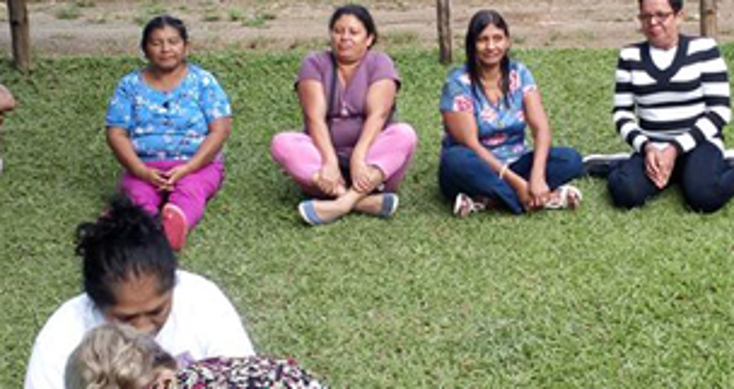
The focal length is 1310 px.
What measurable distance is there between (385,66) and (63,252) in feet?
5.29

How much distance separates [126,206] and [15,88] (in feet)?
18.4

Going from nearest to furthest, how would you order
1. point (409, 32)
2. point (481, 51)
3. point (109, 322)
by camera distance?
1. point (109, 322)
2. point (481, 51)
3. point (409, 32)

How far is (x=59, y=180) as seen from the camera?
22.0 feet

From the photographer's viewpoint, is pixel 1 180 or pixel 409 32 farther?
pixel 409 32

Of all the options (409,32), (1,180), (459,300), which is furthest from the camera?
(409,32)

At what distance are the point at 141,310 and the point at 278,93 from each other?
548cm

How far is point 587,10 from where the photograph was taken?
11365 millimetres

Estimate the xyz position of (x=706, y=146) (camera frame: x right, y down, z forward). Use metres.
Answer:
(1.50, -0.22, 5.73)

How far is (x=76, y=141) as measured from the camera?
24.2ft

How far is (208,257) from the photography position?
547cm

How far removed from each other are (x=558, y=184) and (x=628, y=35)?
4371 millimetres

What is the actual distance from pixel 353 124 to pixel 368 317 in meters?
1.55

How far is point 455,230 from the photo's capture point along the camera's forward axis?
5639 millimetres

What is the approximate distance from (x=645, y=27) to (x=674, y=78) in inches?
10.3

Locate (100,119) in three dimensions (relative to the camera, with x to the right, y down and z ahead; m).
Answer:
(-1.53, -0.43, 7.76)

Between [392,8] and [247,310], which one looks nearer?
[247,310]

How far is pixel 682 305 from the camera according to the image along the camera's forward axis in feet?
14.7

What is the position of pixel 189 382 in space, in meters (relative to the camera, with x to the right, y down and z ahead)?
(-0.29, 0.31, 2.19)

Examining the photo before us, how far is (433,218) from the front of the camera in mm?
5845

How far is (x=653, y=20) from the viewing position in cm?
575

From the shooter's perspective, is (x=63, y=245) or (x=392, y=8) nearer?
(x=63, y=245)

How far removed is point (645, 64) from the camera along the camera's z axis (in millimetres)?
5876
